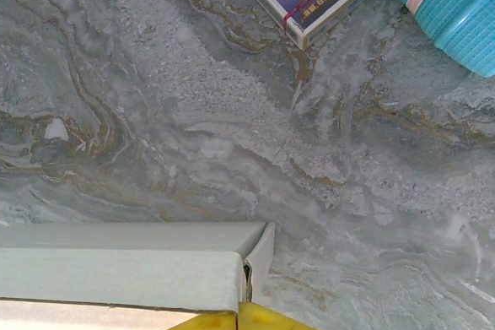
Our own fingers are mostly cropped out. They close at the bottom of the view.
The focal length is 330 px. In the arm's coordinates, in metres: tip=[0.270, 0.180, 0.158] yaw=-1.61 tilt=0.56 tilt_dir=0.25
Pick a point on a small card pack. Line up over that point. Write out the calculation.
Small card pack: pixel (308, 11)
Going straight down, the gripper lands at: (272, 264)
Gap right in the picture ≈ 0.031 m
Gap up in the picture ≈ 0.168 m
Picture right, in the arm's axes = (cos(yaw), sin(yaw)) = (cos(-1.61), sin(-1.61)) = (-0.039, -0.999)
Picture up, in the arm's axes = (-sin(yaw), cos(yaw)) = (0.999, -0.039)
Move = gap right × picture right + gap up × picture up = 0.031 × (-0.039, -0.999) + 0.168 × (0.999, -0.039) = (0.167, -0.038) m
Target = tip + move = (0.270, 0.180) + (0.167, -0.038) = (0.437, 0.142) m
Distance to move = √(0.167² + (-0.038)²) = 0.171 m
Lined up already (within 0.02 m)? 0.171 ≥ 0.02, so no
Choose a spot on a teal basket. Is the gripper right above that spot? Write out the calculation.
Teal basket: pixel (460, 29)
Going straight down, the gripper lands at: (272, 264)
Gap right in the picture ≈ 0.116 m
Gap up in the picture ≈ 0.138 m
Picture right, in the arm's axes = (cos(yaw), sin(yaw)) = (cos(-1.61), sin(-1.61)) = (-0.039, -0.999)
Picture up, in the arm's axes = (-sin(yaw), cos(yaw)) = (0.999, -0.039)
Move = gap right × picture right + gap up × picture up = 0.116 × (-0.039, -0.999) + 0.138 × (0.999, -0.039) = (0.133, -0.121) m
Target = tip + move = (0.270, 0.180) + (0.133, -0.121) = (0.403, 0.059) m
Distance to move = √(0.133² + (-0.121)²) = 0.180 m
Lined up (within 0.02 m)? 0.180 ≥ 0.02, so no
